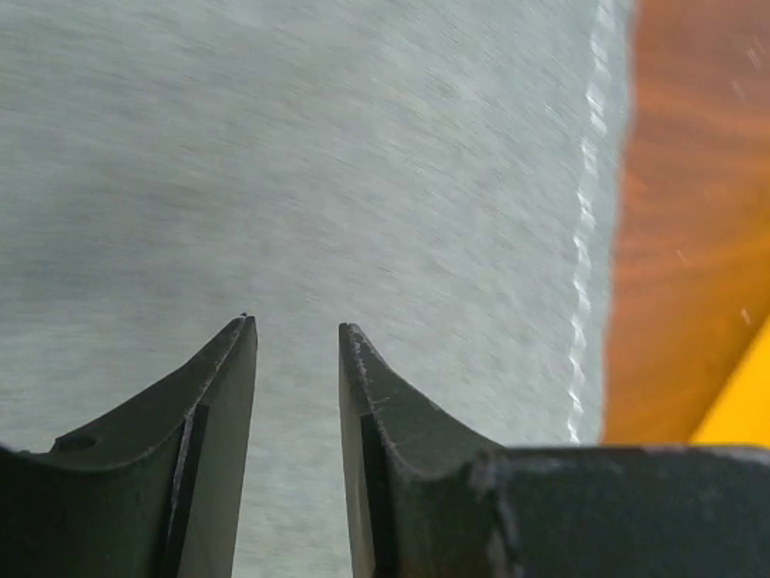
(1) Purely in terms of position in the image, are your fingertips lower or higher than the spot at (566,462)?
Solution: Higher
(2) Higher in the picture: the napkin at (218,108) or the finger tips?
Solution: The napkin at (218,108)
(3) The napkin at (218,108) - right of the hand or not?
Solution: No
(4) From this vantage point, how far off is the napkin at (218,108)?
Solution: 18.0cm
